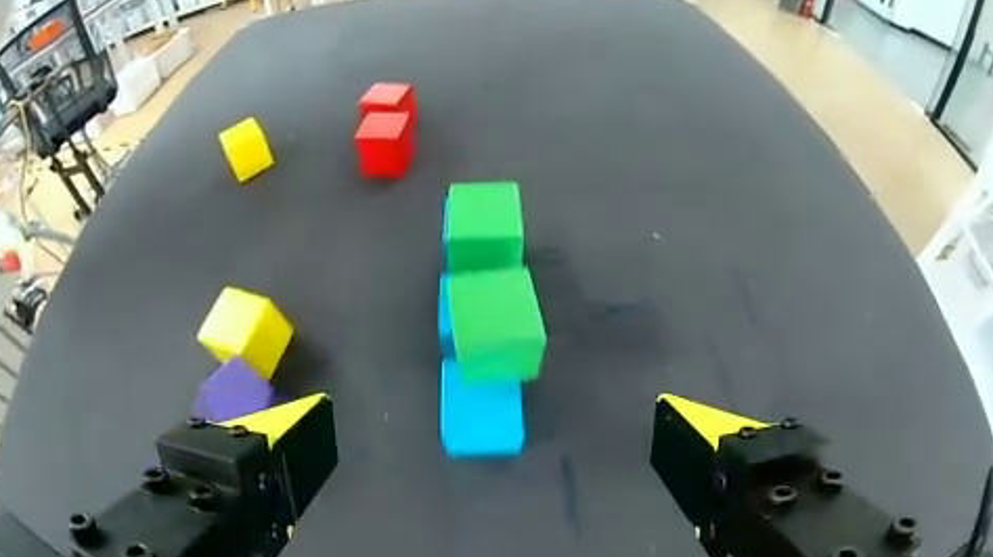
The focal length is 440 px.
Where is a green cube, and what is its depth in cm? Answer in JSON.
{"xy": [493, 304], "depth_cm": 14.7}
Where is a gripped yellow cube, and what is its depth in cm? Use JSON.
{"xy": [248, 151], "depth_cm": 27.3}
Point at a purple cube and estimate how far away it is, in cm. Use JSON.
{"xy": [233, 392], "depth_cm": 14.9}
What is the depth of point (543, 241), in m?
0.244
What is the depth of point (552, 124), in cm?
32.1
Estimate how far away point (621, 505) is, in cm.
15.3
